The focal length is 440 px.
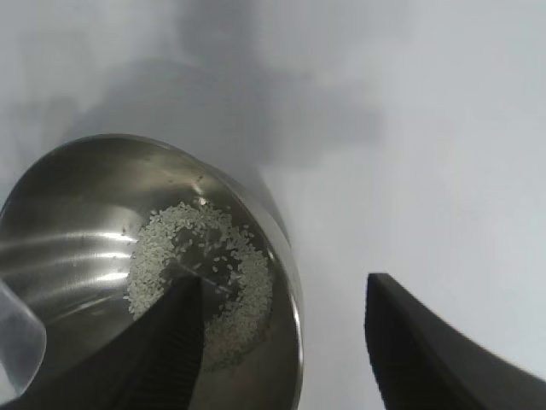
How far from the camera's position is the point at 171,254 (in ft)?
1.014

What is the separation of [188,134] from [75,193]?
85 mm

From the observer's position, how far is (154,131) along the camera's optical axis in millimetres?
315

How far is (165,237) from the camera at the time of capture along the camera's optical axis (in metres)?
0.309

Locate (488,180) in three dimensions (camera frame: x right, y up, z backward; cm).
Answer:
(12.5, 0.9, -26.1)

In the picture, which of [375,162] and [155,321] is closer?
[155,321]

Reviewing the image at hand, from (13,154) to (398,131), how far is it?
0.292 meters

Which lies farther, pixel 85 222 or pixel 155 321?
pixel 85 222

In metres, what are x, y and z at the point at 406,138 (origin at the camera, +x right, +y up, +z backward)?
(0.081, 0.035, -0.271)

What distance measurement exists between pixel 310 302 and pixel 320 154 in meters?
0.099

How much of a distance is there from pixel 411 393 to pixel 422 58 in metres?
0.226

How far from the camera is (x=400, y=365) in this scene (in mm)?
94

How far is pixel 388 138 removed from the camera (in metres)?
0.274

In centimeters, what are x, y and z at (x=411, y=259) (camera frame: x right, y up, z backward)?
(8.4, -4.0, -27.4)

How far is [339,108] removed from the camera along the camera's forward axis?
0.281 metres

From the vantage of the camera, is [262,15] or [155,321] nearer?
[155,321]

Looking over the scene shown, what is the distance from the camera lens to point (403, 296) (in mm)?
103

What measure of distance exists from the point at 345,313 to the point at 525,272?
0.109m

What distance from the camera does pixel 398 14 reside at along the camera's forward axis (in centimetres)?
26.9

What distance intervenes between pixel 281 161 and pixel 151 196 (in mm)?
92

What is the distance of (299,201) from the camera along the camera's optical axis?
0.952 ft
